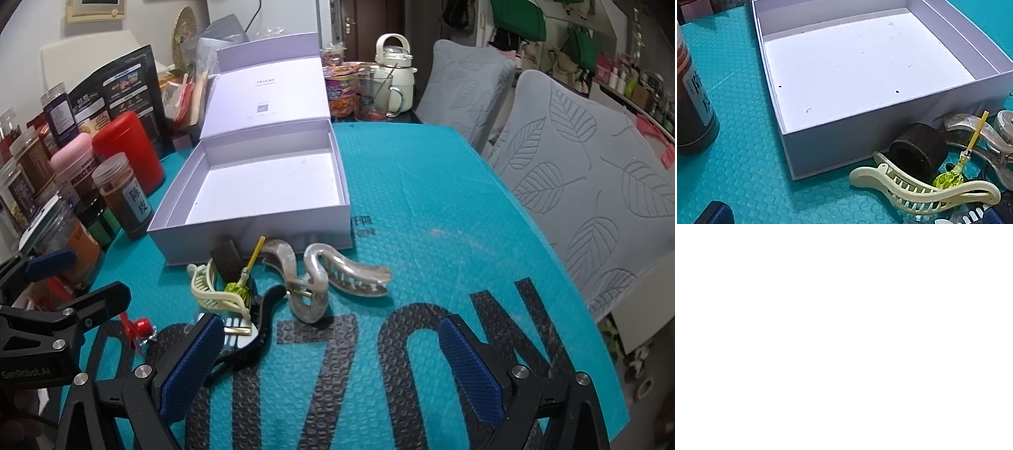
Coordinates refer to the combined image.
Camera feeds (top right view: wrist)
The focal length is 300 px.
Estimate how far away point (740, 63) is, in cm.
33.6
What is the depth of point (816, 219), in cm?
21.6
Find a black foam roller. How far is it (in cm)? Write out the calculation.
Position in the image: (917, 148)
Endpoints: (898, 136), (941, 164)
Size in the image = √((941 − 898)² + (164 − 136)²) = 51 px
Actual size ≈ 3.9 cm
Distance from the camera = focal length × actual size / size in the image = 300 × 3.9 / 51 = 22.9 cm
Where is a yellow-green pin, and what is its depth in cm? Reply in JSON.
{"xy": [953, 175], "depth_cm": 20.9}
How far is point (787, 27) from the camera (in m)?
0.374
